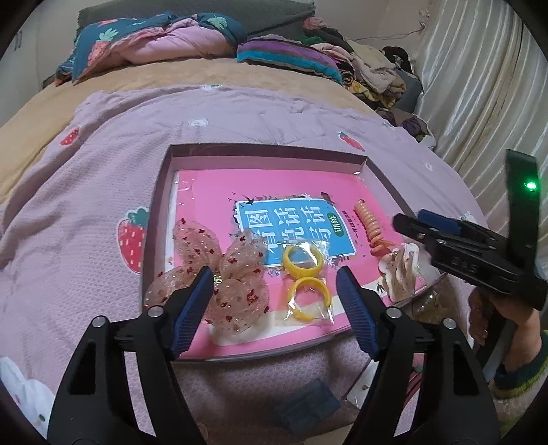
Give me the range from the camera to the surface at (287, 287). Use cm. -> Close to 17.9 cm.
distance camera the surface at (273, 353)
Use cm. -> About 10.9 cm from the camera.
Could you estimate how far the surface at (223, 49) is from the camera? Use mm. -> Somewhere near 856 mm.
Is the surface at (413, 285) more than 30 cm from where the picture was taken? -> no
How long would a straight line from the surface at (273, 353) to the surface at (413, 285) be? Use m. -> 0.161 m
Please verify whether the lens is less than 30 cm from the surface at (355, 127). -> no
